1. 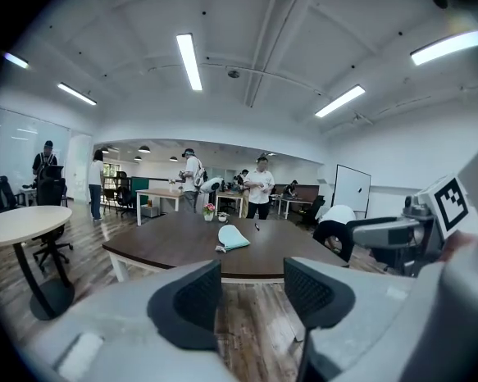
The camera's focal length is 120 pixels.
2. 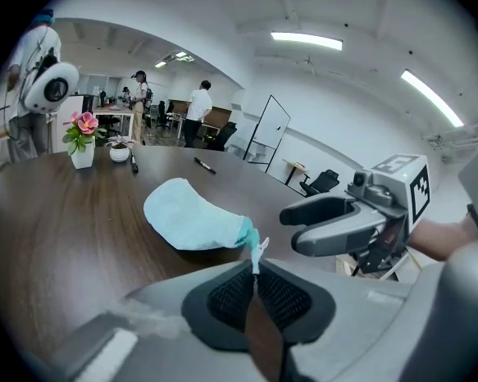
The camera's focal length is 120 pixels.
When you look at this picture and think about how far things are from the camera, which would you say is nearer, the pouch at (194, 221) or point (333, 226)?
Point (333, 226)
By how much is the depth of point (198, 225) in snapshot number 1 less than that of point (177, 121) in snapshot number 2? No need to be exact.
3.3 m
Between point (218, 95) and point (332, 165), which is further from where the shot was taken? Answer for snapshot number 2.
Point (218, 95)
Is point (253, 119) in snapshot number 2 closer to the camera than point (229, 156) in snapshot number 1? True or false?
True
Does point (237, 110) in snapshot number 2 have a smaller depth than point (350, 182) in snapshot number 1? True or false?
False
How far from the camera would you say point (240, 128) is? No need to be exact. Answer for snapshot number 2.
Around 3.3 m
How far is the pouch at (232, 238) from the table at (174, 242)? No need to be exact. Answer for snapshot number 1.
Around 0.3 m
